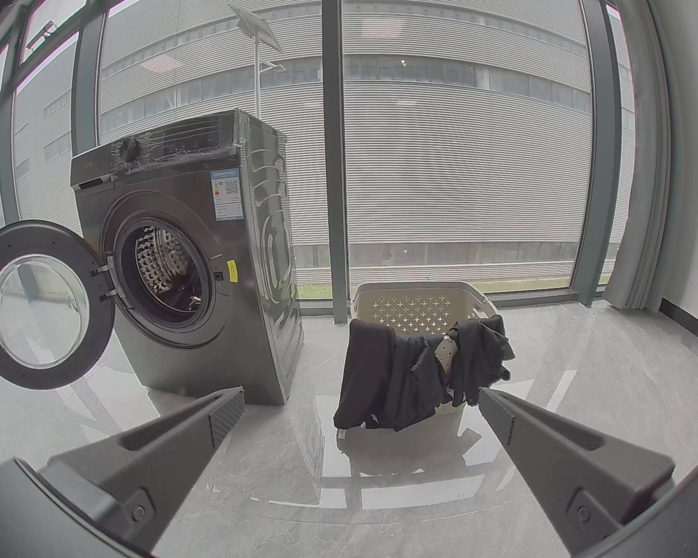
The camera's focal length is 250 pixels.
Tell me the distance from the viewpoint to pixel [442, 192]. In mm, please. Answer in a sentence. -> It's 1126 mm away.
What's the as-the-crow-flies distance from pixel [442, 192] to pixel [415, 147] in mm? Answer in a sentence. -> They're about 249 mm apart.
At what distance from the camera does pixel [380, 391] appear in mm? Tell me briefly. -> Maybe 601 mm.
